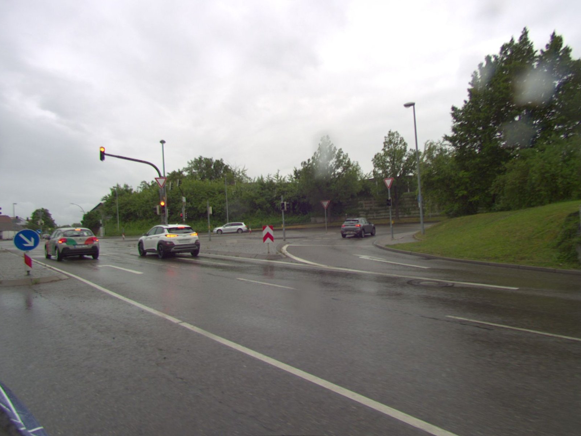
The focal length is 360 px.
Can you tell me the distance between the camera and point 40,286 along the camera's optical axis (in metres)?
9.25

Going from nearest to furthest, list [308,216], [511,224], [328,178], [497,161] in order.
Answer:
1. [511,224]
2. [497,161]
3. [328,178]
4. [308,216]

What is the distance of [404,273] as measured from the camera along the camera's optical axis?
1086 centimetres

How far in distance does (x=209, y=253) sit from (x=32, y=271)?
321 inches

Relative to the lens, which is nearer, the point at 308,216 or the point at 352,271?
the point at 352,271

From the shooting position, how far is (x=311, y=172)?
5248cm

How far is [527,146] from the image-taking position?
19.2 metres

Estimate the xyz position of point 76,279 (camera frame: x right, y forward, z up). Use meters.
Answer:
(-6.27, 10.68, -1.75)

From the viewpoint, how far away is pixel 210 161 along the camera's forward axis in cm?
7286

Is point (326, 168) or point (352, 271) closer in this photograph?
point (352, 271)

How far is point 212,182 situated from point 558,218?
209 feet

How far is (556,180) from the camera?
1576cm

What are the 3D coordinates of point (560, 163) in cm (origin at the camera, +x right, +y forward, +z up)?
(1195, 1592, 234)

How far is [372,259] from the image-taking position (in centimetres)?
1469

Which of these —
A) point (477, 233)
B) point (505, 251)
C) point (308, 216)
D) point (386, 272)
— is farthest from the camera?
point (308, 216)

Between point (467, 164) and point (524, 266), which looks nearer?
point (524, 266)

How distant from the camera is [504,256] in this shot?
1233 centimetres

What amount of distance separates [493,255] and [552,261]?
193cm

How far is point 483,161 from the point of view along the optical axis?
2085 cm

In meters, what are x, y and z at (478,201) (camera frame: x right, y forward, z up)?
(12.18, 23.38, 1.06)

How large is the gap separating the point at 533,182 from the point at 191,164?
208ft

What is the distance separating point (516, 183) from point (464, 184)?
588 cm

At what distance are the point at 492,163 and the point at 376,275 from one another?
1480 centimetres
